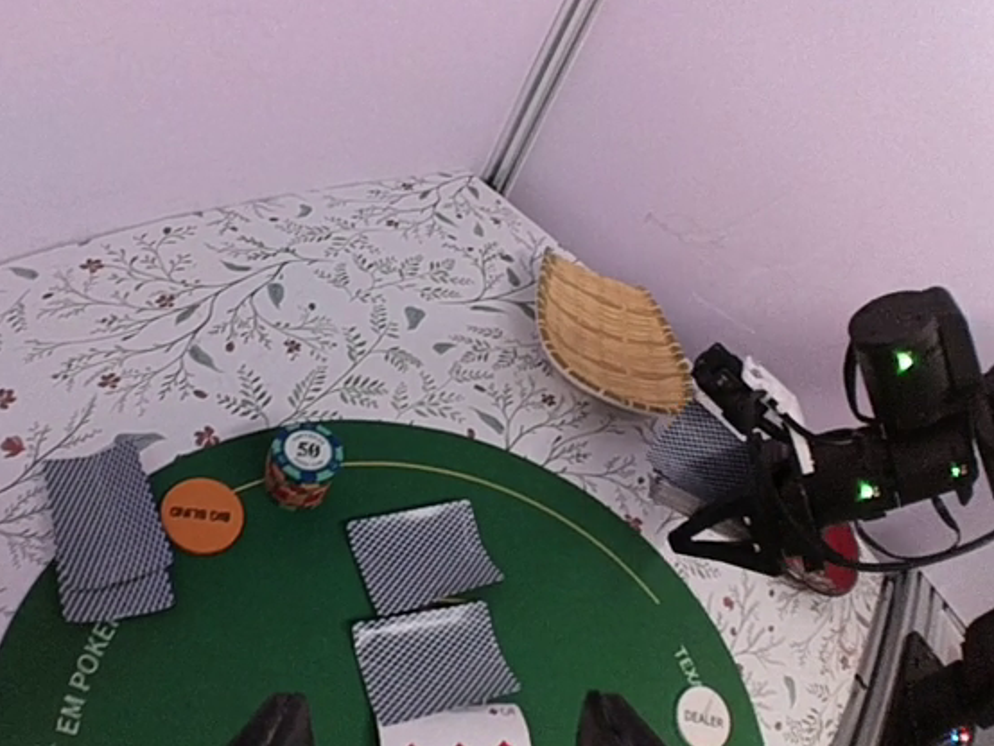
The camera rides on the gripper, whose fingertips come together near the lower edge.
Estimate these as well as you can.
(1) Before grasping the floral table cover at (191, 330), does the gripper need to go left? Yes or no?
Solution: yes
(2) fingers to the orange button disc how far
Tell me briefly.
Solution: The fingertips are 26.8 cm from the orange button disc.
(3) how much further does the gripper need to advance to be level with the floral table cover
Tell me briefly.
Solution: Approximately 34.0 cm.
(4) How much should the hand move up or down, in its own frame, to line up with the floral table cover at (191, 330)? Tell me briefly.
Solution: Move the gripper 3.9 cm down.
